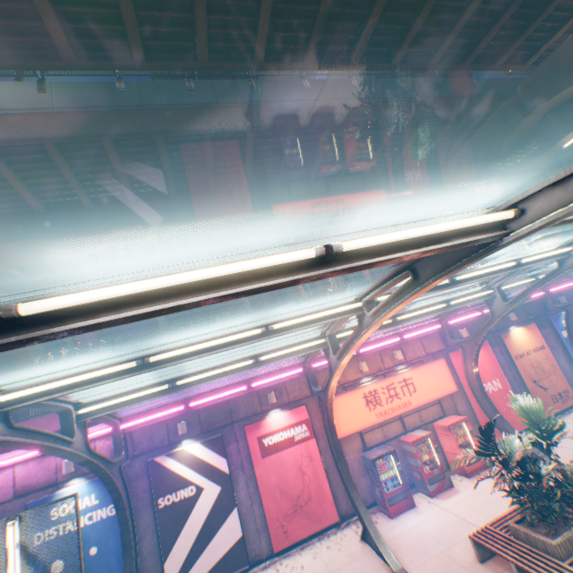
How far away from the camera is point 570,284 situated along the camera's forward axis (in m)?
16.3

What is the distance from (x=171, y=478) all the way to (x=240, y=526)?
9.86 ft

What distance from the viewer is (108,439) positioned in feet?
34.1

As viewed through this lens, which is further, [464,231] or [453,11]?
[453,11]

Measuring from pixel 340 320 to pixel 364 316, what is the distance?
1226mm

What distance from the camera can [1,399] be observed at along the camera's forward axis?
4512mm

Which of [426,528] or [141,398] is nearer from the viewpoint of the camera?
[141,398]

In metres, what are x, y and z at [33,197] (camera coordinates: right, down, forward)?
(-9.91, -3.49, 11.23)

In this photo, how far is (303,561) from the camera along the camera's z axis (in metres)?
9.64

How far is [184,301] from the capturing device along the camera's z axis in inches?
87.4

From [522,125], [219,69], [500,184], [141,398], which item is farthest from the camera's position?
[500,184]

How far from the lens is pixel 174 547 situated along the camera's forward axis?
967 cm

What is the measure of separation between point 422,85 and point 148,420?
770 inches

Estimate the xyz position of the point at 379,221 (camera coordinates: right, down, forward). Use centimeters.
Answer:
(727, -509, 2248)

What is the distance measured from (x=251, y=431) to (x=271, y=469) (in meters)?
1.60

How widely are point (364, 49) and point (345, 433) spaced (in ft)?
47.7

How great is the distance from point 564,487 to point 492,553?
260 cm

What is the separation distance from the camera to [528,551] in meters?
6.59

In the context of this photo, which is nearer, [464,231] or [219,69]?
[464,231]

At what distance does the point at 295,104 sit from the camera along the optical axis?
12.3 m

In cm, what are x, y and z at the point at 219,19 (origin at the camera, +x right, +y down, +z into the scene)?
(-185, -742, 795)

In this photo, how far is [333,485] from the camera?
37.4 feet

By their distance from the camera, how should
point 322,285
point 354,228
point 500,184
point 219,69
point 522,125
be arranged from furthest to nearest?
point 322,285, point 354,228, point 500,184, point 522,125, point 219,69
